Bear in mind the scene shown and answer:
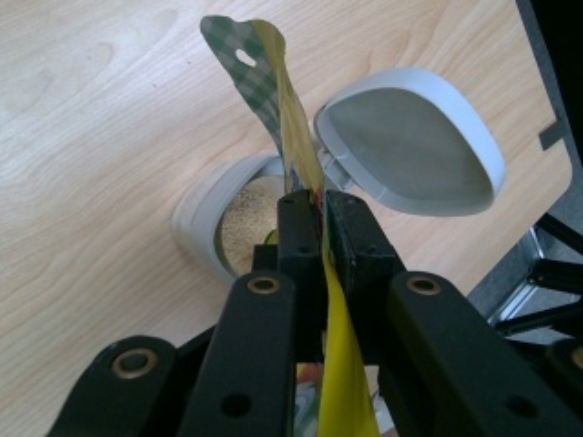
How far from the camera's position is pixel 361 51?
1.094ft

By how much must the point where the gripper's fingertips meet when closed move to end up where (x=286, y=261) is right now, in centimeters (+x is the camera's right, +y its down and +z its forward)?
(-0.7, 0.7, -2.8)

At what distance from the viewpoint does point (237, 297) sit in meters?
0.07

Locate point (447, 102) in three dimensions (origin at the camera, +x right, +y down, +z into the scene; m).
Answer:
(0.054, -0.040, 0.140)

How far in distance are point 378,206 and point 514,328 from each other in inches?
49.93

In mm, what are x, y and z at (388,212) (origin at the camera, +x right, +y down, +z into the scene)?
(86, -6, 355)

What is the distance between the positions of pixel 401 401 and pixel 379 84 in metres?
0.12

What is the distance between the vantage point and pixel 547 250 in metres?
1.48

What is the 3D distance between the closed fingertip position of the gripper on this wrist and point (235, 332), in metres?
0.05

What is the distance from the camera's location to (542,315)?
133.0cm

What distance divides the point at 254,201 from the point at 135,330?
0.401ft

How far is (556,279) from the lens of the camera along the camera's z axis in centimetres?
139.5

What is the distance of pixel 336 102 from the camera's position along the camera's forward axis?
0.584ft

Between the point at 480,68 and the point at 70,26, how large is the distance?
36.0 centimetres

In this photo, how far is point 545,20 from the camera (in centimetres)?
114.0

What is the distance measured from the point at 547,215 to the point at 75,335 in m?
1.48

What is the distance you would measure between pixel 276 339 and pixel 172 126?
0.24 meters

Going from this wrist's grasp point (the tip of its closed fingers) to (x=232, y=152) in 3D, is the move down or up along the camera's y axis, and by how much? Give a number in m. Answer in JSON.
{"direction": "up", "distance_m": 0.051}

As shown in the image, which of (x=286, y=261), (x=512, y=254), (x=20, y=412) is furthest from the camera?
(x=512, y=254)

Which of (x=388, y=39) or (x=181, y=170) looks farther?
(x=388, y=39)

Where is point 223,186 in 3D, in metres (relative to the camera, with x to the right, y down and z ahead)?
(-0.035, -0.016, 0.202)

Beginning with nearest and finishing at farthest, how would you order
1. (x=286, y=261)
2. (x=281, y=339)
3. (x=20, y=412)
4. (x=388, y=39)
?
(x=281, y=339)
(x=286, y=261)
(x=20, y=412)
(x=388, y=39)

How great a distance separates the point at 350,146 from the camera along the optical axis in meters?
0.20

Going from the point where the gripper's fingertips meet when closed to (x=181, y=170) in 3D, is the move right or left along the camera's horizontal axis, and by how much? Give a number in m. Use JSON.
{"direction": "left", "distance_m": 0.083}

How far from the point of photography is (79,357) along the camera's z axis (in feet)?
0.82

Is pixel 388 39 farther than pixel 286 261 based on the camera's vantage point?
Yes

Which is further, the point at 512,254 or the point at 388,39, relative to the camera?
the point at 512,254
